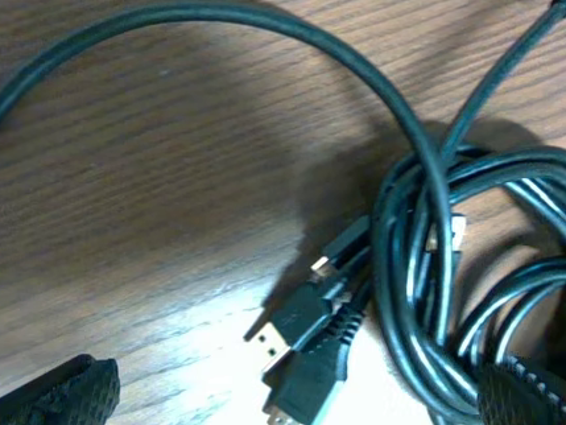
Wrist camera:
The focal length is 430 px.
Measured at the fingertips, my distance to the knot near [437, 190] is 7.0 centimeters.
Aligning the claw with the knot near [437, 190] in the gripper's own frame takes 4.1 centimeters to the right and 2.6 centimeters up.
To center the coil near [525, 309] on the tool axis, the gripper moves 9.0 centimeters to the right and 3.1 centimeters down.
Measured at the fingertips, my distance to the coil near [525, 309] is 11.7 centimeters.
